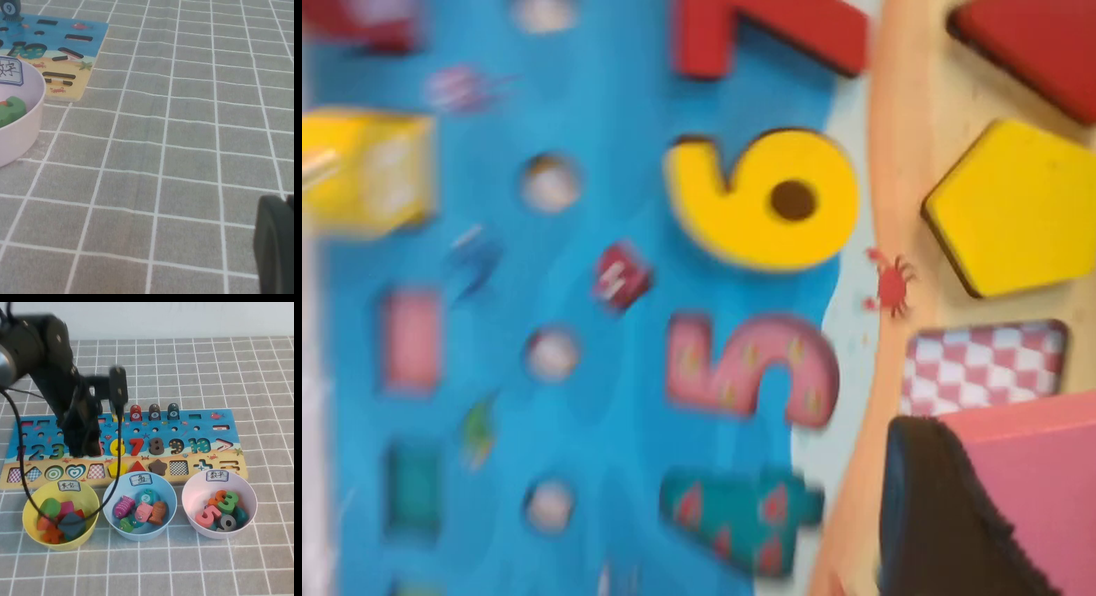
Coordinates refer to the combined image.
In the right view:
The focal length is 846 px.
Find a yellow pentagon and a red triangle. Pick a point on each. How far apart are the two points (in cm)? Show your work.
Yellow pentagon: at (1022, 206), depth ≈ 17.0 cm
Red triangle: at (1049, 29), depth ≈ 16.1 cm
Gap in the image plane ≈ 3.2 cm
Depth gap = 17.0 - 16.1 = 0.9 cm
Distance = sqrt(gap in the image plane^2 + depth gap^2) = sqrt(3.2^2 + 0.9^2) = 3.3 cm
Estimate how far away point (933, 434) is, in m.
0.108
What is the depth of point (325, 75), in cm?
17.7
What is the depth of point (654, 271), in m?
0.183
